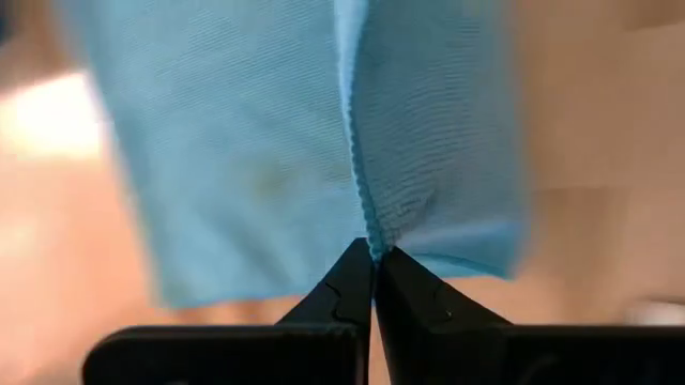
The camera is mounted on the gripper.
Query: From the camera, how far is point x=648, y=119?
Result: 156 millimetres.
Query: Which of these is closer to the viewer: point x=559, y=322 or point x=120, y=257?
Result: Point x=559, y=322.
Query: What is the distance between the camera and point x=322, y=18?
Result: 186 millimetres.
